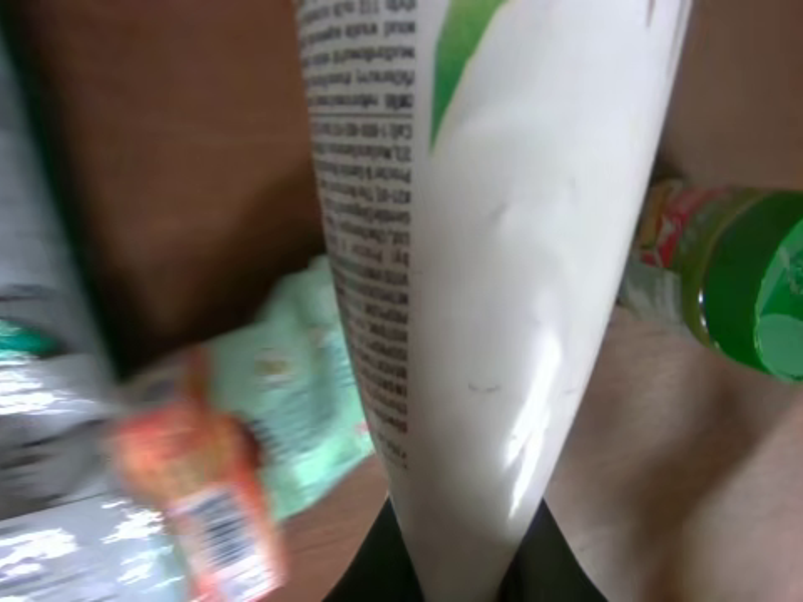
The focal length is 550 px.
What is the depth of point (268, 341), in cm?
16.7
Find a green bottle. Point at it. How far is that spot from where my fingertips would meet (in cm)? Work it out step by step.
Where the fingertips would meet: pixel (464, 494), depth ~ 9.5 cm
Green bottle: pixel (756, 268), depth ~ 17.8 cm
Ahead = object depth - fingertip depth = 17.8 - 9.5 = 8.3 cm
Right of the fingertips ~ 9.5 cm
Down from the fingertips ~ -4.5 cm
Distance = sqrt(ahead**2 + right**2 + down**2) = sqrt(8.3**2 + 9.5**2 + (-4.5)**2) = 13.4 cm
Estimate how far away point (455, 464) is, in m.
0.064
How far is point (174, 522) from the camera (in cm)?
15.8
